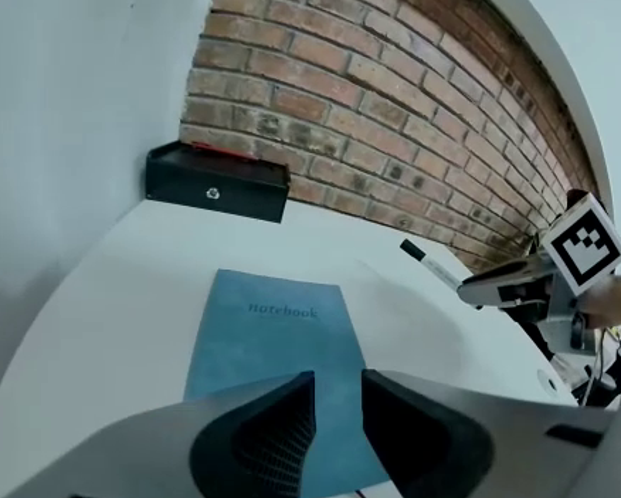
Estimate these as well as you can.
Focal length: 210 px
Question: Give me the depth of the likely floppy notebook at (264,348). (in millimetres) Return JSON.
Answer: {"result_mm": 171}

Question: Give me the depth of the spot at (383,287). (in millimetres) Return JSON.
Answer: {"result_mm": 321}

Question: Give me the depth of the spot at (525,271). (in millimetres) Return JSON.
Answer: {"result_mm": 165}

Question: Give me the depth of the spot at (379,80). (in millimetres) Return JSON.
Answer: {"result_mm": 394}

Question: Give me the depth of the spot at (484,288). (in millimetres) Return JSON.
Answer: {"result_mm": 201}

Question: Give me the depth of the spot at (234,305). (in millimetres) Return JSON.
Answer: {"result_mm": 200}

